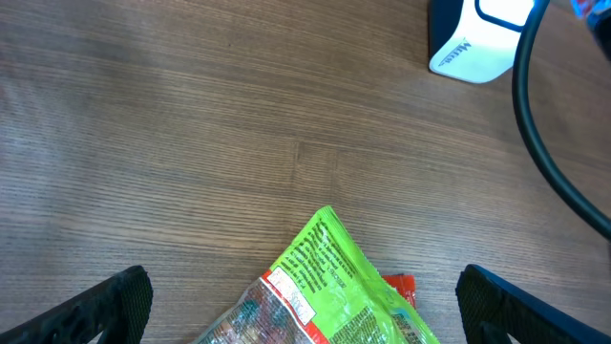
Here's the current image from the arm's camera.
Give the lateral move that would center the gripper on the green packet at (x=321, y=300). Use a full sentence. The lateral offset of the green packet at (x=321, y=300) from the gripper fingertips is 0.4 in right.
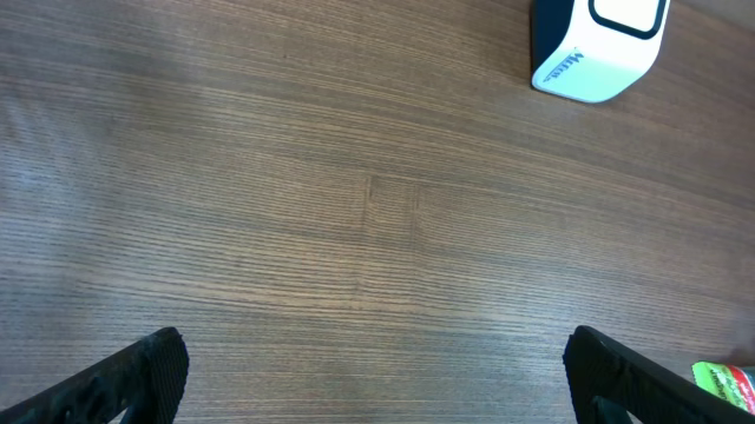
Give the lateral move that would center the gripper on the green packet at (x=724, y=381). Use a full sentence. The lateral offset of the green packet at (x=724, y=381) from the gripper fingertips is 11.5 in right.
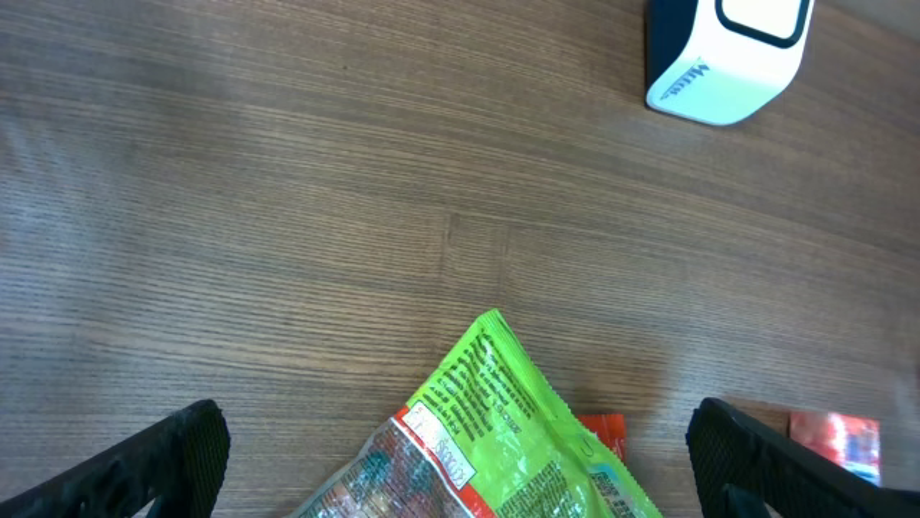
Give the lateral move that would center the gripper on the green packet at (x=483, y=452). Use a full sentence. The lateral offset of the green packet at (x=483, y=452) from the gripper fingertips is 0.4 in right.
